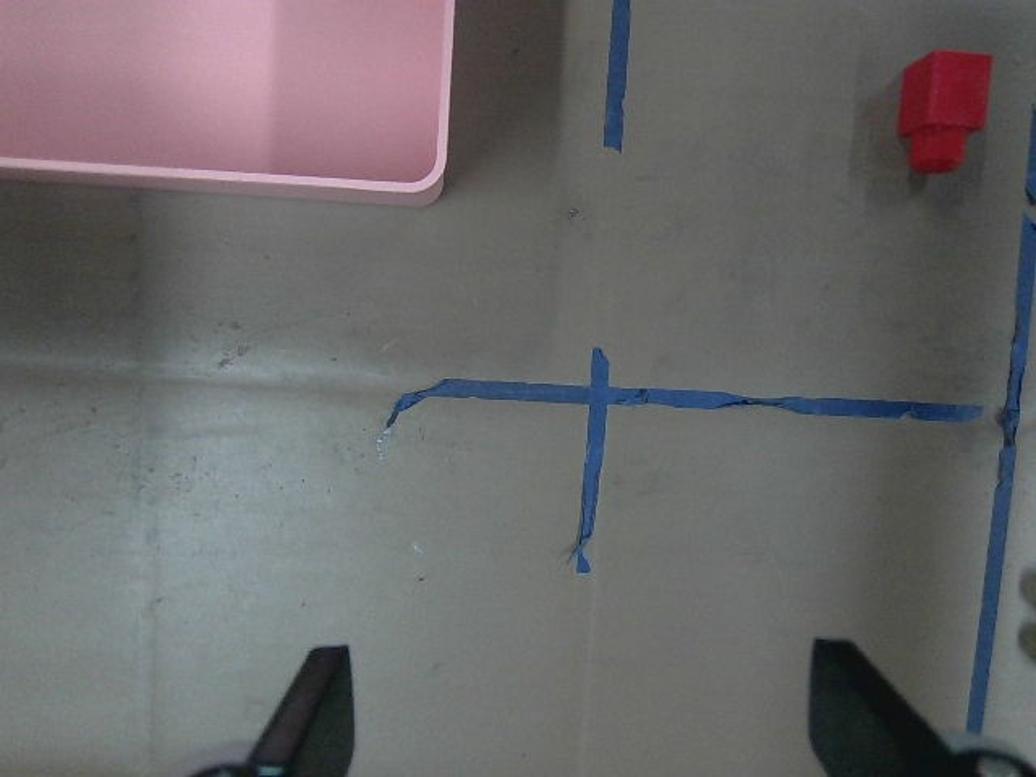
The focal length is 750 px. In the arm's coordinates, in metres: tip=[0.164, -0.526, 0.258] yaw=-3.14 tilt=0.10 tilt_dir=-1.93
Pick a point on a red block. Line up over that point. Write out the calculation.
Red block: pixel (944, 106)
Where the gripper would land: (529, 482)
Gap right in the image ≈ 0.214 m
Gap up in the image ≈ 0.193 m
Image right, in the arm's axes = (cos(yaw), sin(yaw)) = (cos(-3.14), sin(-3.14)) = (-1.000, -0.002)
Image up, in the arm's axes = (-sin(yaw), cos(yaw)) = (0.002, -1.000)
Move = gap right × image right + gap up × image up = 0.214 × (-1.000, -0.002) + 0.193 × (0.002, -1.000) = (-0.214, -0.193) m
New position = tip + move = (0.164, -0.526) + (-0.214, -0.193) = (-0.050, -0.719) m
Length of the move = √((-0.214)² + (-0.193)²) = 0.288 m
Lined up to begin with (within 0.02 m)? 0.288 ≥ 0.02, so no
